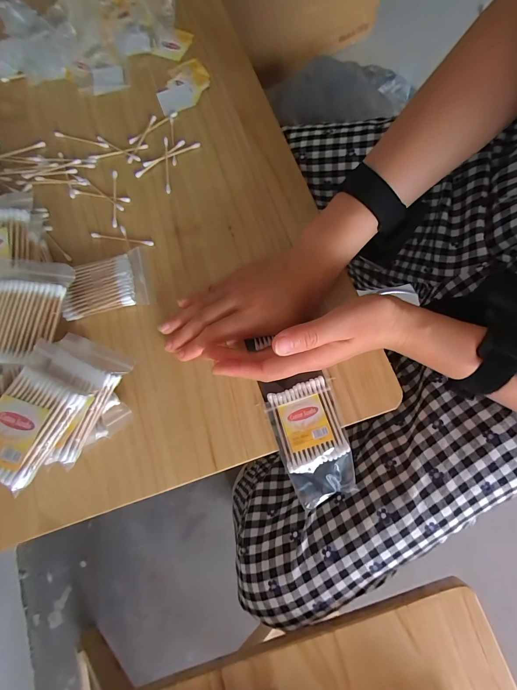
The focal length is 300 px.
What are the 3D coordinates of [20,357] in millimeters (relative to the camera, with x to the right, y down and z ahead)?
(-189, 10, 236)

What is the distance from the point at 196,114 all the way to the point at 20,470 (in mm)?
428

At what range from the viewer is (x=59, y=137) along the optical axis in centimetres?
37.9

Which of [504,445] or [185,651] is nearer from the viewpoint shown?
[504,445]

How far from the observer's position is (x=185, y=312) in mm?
286

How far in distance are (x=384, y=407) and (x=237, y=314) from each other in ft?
0.528

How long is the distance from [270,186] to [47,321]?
27.4 centimetres

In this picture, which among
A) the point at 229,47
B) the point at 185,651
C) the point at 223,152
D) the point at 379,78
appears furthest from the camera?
the point at 379,78

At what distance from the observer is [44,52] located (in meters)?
0.402

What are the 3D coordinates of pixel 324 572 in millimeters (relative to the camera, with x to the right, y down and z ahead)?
(54, 189, 246)

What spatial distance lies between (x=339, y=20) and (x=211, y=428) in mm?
1508

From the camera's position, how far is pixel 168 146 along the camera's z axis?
36.1 cm

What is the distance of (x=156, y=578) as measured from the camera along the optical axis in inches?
28.41

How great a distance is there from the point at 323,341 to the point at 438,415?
0.476 ft

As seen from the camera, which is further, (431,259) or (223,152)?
(223,152)

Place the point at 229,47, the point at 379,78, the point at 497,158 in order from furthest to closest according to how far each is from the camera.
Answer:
the point at 379,78, the point at 229,47, the point at 497,158

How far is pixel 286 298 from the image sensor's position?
0.855 ft

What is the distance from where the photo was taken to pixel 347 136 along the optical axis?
34.4cm

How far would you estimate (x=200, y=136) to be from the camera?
37.0cm

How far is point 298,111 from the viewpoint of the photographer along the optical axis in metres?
0.721

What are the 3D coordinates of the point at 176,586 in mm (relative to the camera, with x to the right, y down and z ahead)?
(-200, 587, 722)

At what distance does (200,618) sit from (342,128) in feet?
3.219

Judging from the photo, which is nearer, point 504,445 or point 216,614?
point 504,445
